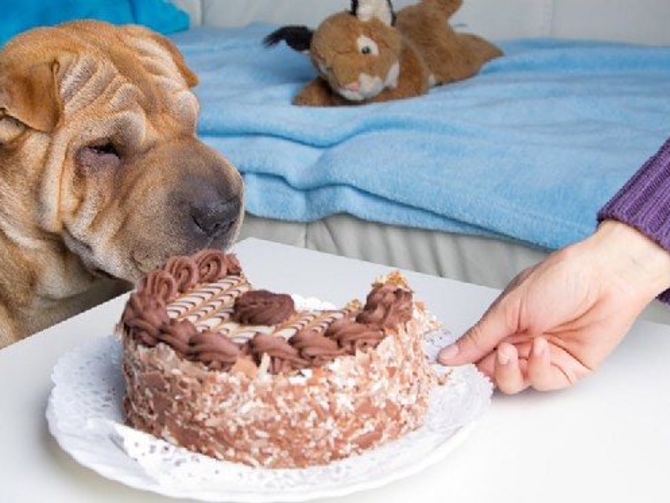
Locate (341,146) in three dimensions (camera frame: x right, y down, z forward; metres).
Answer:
(0.01, -0.17, 1.74)

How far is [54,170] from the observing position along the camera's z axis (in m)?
1.11

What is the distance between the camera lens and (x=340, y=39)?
1.90m

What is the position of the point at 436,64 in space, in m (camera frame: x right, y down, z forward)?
(0.20, -0.38, 2.15)

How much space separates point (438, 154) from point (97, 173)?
68cm

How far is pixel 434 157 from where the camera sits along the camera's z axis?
166 centimetres

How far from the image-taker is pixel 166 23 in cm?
285

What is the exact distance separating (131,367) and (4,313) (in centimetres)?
59

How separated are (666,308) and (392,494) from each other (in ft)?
2.78

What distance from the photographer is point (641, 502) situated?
2.22ft

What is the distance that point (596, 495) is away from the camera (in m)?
0.68

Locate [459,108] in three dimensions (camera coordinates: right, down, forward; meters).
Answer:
(0.22, -0.25, 1.87)

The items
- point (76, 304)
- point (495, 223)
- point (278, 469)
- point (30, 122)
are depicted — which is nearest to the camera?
point (278, 469)

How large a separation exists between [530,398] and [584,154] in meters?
0.82

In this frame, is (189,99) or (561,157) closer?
(189,99)

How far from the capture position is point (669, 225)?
31.7 inches

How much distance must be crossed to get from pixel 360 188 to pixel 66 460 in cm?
100

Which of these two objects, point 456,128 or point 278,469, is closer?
point 278,469

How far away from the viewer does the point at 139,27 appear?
1326 mm

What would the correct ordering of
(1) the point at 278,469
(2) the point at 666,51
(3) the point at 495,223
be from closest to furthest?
(1) the point at 278,469 < (3) the point at 495,223 < (2) the point at 666,51

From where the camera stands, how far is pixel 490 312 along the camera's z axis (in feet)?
2.70

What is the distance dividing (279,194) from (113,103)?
2.14ft

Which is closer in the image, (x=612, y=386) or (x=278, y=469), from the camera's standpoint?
(x=278, y=469)
